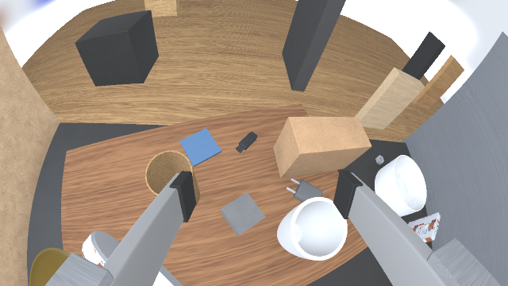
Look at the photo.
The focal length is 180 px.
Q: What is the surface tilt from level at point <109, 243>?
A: Approx. 90 degrees
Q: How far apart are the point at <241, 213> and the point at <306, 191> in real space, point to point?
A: Approx. 4.8 inches
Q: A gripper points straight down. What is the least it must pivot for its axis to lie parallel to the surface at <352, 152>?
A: Approx. 1 degree
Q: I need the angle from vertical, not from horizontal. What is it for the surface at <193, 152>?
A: Approx. 90 degrees
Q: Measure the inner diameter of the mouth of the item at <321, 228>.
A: Approx. 2.6 inches
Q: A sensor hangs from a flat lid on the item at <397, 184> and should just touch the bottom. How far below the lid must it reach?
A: Approx. 2.3 inches
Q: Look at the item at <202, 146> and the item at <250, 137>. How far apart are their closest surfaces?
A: Approx. 1.0 inches
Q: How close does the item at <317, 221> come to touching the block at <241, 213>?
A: Approx. 0.9 inches
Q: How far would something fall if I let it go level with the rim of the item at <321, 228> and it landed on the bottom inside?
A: Approx. 3.9 inches
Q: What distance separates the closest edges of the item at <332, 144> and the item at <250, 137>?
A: Approx. 1.4 inches
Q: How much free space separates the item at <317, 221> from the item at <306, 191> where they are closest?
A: Approx. 1.2 inches
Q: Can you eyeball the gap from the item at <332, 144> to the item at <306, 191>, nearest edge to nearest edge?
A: Approx. 0.2 inches
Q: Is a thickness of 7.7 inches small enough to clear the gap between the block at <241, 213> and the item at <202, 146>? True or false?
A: False
